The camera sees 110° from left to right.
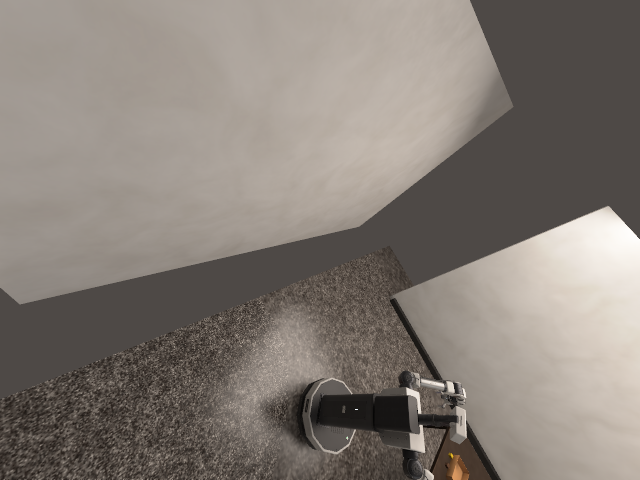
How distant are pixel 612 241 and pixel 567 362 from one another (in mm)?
1343

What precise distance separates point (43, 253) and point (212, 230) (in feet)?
2.945

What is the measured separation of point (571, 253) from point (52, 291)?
443.4 cm

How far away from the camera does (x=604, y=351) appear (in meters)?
2.224

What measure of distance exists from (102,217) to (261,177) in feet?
2.901

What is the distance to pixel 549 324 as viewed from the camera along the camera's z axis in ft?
8.106

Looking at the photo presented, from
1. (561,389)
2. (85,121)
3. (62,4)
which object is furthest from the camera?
(561,389)

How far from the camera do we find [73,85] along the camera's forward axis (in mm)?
695

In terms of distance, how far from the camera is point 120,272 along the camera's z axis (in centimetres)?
177.2

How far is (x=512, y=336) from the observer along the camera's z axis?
2.720 meters

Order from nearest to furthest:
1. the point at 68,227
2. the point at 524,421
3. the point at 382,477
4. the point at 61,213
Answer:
the point at 61,213
the point at 68,227
the point at 382,477
the point at 524,421

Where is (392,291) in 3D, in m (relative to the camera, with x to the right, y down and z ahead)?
(1.255, 0.891, 3.922)

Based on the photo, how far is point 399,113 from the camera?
5.375 feet

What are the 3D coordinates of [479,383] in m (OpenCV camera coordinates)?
(2.158, 1.942, 3.065)

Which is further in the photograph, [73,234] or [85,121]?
[73,234]

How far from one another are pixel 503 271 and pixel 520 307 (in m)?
0.440

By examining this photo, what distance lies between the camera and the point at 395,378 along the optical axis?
3.029 meters

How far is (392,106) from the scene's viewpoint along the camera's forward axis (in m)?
1.528

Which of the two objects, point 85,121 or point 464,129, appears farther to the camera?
point 464,129

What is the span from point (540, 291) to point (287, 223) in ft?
9.399

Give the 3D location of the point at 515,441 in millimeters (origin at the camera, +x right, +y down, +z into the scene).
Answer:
(2492, 2569, 2888)

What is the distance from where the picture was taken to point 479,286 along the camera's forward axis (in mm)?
2869

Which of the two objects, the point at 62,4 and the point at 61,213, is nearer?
the point at 62,4
